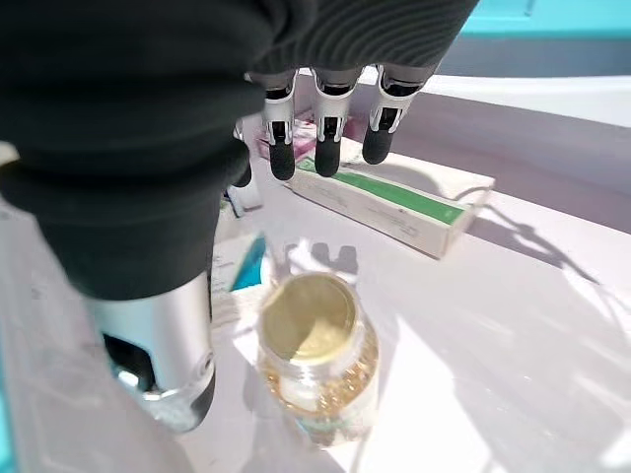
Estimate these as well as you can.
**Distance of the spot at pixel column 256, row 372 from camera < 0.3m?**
yep

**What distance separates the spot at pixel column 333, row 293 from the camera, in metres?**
0.129

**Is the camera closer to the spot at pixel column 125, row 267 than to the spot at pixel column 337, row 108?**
yep

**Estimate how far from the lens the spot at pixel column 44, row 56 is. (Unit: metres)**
0.033

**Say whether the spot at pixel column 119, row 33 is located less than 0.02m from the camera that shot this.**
nope

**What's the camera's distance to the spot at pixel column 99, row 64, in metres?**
0.035

